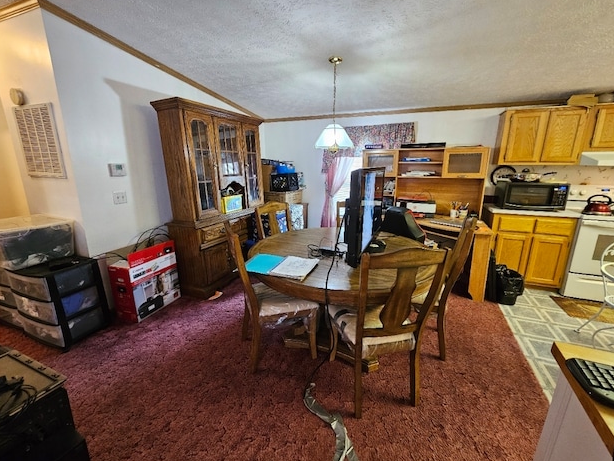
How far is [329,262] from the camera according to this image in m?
1.75

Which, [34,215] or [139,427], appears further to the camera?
[34,215]

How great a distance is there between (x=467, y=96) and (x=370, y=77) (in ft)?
3.94

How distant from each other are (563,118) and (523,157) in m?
0.47

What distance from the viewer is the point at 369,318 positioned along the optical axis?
154cm

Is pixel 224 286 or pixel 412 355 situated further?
pixel 224 286

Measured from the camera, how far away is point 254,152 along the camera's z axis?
340 cm

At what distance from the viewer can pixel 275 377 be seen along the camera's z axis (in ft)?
5.64

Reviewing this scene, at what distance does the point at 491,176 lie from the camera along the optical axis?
324 centimetres

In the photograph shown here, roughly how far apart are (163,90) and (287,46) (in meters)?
1.38

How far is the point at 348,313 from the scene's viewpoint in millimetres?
1573

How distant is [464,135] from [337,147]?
6.28ft

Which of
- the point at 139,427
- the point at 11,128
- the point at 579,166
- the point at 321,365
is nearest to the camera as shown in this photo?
the point at 139,427

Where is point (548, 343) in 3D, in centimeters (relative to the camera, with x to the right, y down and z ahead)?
(187, 87, 202)

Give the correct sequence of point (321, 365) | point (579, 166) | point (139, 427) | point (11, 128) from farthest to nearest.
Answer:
point (579, 166) > point (11, 128) > point (321, 365) > point (139, 427)

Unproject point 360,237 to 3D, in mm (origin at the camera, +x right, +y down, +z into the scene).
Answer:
(314, 41, 1549)

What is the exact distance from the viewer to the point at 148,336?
84.8 inches

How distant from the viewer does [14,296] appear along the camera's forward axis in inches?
82.4

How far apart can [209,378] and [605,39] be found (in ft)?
11.9

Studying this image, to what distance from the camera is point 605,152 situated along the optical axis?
263 centimetres

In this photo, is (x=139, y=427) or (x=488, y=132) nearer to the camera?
(x=139, y=427)

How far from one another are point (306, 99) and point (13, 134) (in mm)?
2844

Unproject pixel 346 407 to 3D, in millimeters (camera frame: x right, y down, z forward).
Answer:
(227, 1008, 1505)
